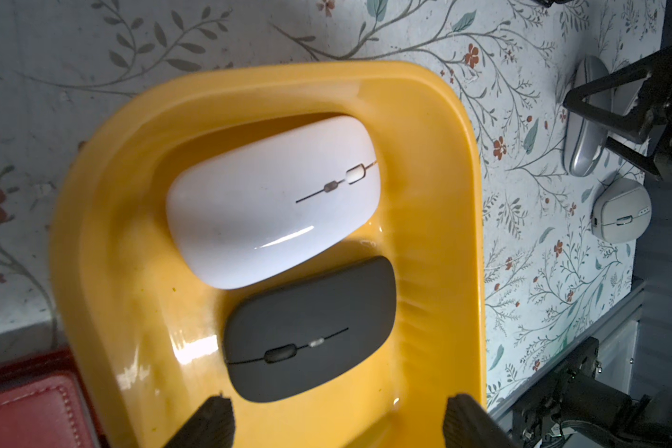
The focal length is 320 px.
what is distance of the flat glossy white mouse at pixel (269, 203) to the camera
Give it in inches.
5.4 inches
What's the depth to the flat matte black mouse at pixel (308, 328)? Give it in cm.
15.7 centimeters
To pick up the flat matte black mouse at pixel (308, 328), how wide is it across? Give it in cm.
5.6 centimeters
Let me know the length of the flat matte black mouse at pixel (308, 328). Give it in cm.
10.2 centimeters
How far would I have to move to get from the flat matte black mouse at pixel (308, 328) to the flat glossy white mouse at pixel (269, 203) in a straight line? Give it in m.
0.061 meters
